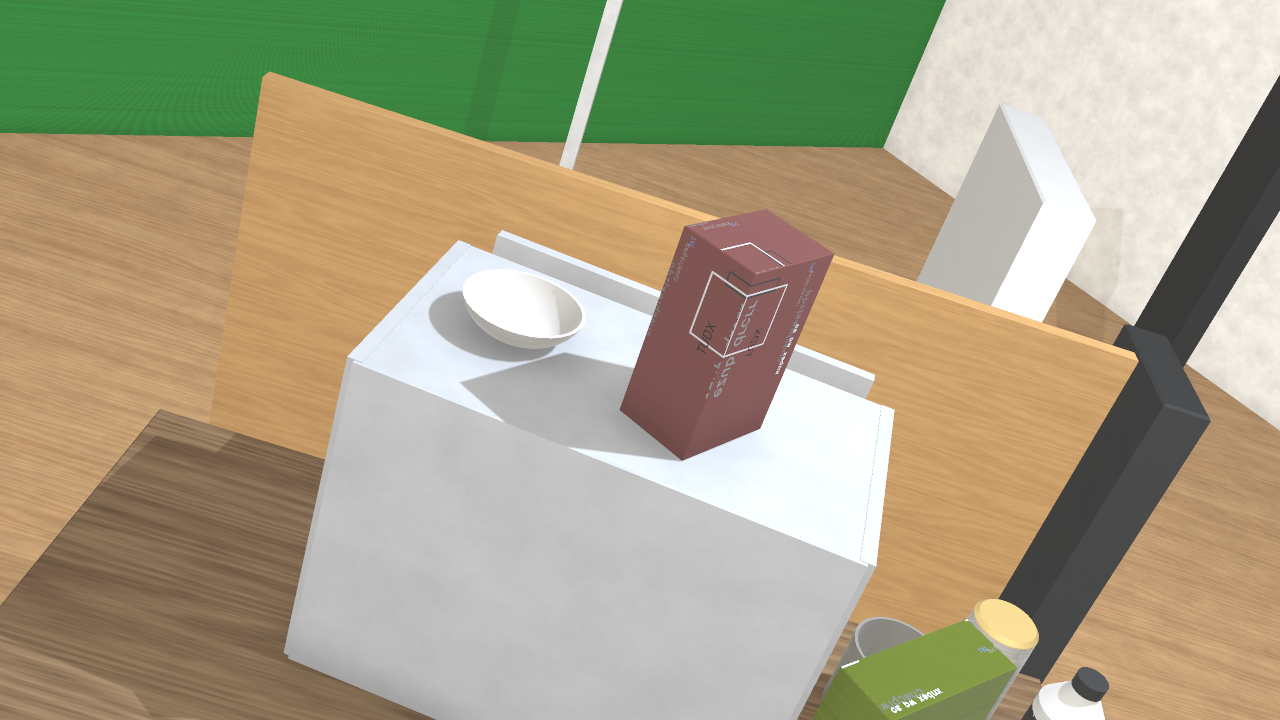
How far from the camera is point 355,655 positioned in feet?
3.512

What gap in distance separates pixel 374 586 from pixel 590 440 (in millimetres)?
232

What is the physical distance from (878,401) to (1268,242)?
9.234ft

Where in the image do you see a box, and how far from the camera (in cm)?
[724,330], 90.2 cm

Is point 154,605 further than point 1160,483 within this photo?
No

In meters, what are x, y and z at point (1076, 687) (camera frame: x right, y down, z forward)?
(0.396, 0.297, 1.166)

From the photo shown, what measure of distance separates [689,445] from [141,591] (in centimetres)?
50.9

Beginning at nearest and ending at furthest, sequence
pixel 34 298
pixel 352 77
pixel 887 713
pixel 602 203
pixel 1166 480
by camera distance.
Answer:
1. pixel 887 713
2. pixel 602 203
3. pixel 1166 480
4. pixel 34 298
5. pixel 352 77

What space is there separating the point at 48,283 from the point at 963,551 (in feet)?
6.339

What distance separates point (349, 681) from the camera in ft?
3.563

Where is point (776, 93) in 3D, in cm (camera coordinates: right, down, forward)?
(46.7, -91.2, 439.7)

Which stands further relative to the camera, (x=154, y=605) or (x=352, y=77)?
(x=352, y=77)

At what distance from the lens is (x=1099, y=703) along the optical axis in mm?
1170

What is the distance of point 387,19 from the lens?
341.6cm

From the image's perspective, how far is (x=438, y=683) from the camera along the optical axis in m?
1.063

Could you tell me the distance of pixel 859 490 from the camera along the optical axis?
99.4cm

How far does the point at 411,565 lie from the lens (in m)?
1.012

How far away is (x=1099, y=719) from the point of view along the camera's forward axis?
1169 mm
